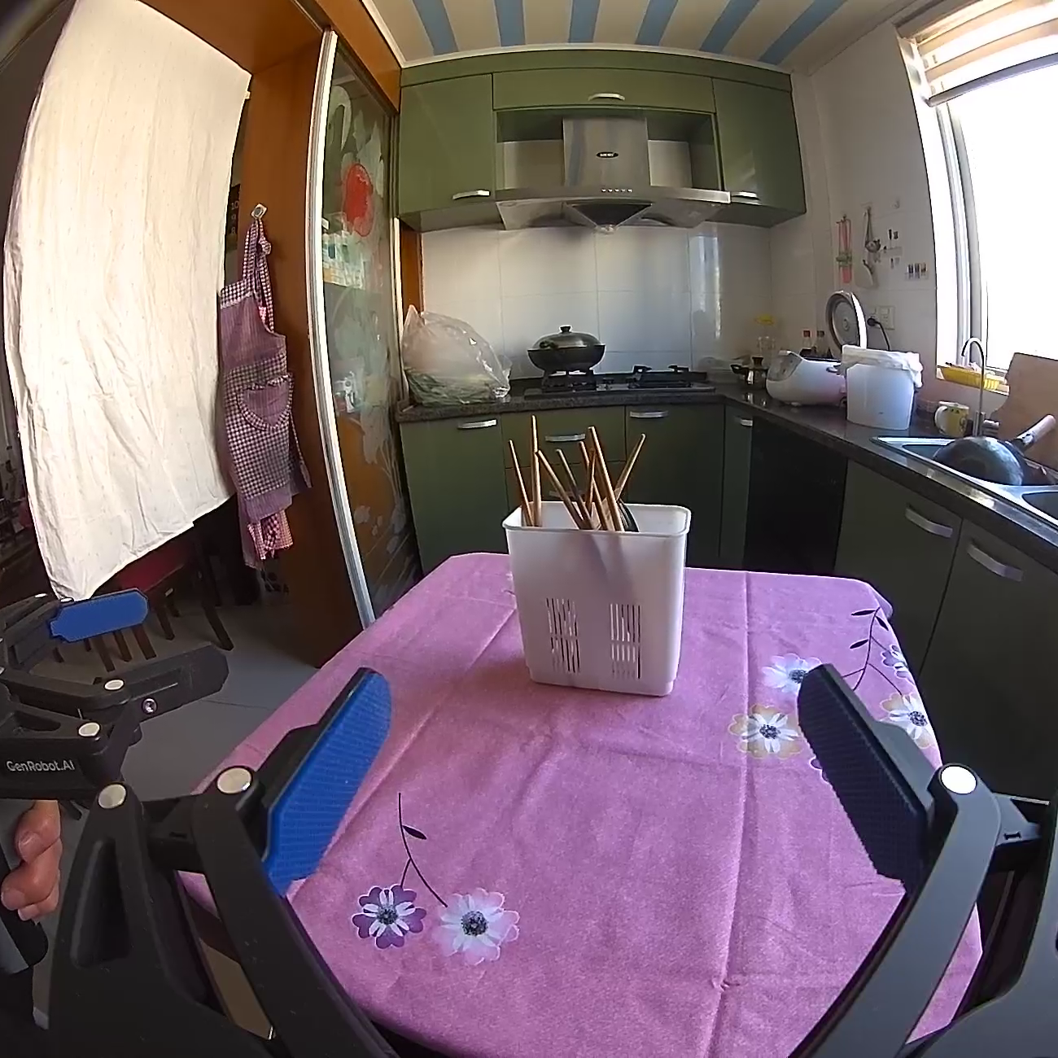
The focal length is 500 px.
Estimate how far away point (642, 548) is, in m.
0.365
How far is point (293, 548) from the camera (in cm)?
140.8
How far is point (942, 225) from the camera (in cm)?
108.2
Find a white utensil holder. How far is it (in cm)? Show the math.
Location: (599, 601)
Edge pixels: (514, 589), (682, 602)
Apparent size = sqrt((682 - 514)^2 + (602 - 589)^2) = 169 px
True size ≈ 13.6 cm
Distance from the camera = focal length * true size / apparent size = 500 * 13.6 / 169 = 40.2 cm
